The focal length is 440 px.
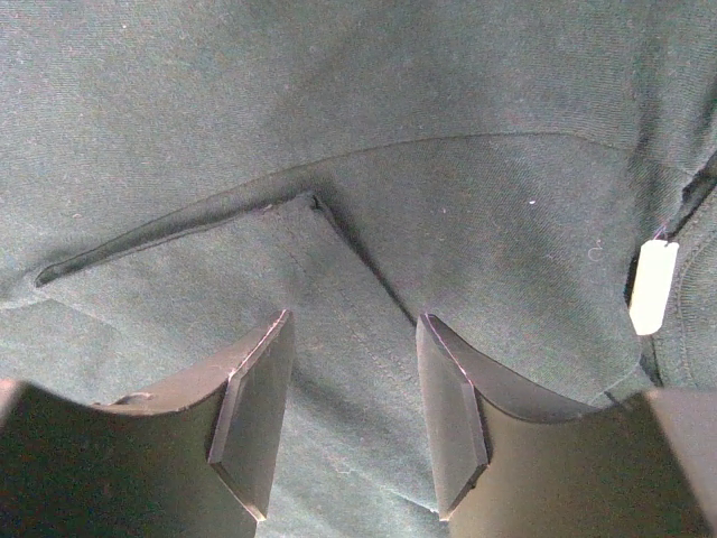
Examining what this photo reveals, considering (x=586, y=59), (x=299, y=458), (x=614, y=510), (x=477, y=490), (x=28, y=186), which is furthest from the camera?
(x=299, y=458)

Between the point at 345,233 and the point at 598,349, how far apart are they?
99 mm

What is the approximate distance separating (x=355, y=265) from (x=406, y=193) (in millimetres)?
31

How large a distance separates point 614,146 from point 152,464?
0.133 meters

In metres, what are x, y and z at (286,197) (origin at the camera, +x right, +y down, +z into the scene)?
(-0.025, -0.024, 0.150)

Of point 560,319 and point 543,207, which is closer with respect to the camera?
point 543,207

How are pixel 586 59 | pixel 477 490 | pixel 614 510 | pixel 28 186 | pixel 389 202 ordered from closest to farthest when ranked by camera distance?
pixel 614 510
pixel 477 490
pixel 586 59
pixel 389 202
pixel 28 186

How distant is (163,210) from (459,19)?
11.8cm

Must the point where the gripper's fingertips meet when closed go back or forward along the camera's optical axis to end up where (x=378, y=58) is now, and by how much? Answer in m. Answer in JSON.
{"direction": "back", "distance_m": 0.025}

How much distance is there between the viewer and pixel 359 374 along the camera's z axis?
0.179 m

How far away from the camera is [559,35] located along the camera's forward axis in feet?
0.375

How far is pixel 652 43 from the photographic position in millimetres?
112

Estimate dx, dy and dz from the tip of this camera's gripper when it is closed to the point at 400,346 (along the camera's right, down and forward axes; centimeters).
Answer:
(1.9, 1.3, 2.2)

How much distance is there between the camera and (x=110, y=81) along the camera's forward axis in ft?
0.473

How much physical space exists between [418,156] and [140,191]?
0.335 ft

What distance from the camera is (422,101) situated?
0.419ft

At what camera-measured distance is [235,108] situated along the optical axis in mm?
141

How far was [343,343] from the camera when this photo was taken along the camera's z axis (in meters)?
0.172

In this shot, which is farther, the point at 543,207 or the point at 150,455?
the point at 543,207

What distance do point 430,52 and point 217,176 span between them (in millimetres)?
80

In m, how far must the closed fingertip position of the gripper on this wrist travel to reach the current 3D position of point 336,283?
0.017

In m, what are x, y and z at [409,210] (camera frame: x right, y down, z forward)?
(0.016, -0.019, 0.144)

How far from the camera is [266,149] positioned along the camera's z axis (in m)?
0.144

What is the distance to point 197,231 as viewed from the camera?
5.97 inches

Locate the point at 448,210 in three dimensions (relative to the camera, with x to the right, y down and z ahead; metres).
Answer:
(0.029, -0.019, 0.142)

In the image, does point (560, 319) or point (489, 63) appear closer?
point (489, 63)

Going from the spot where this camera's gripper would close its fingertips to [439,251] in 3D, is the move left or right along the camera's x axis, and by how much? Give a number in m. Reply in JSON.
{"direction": "right", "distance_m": 0.030}
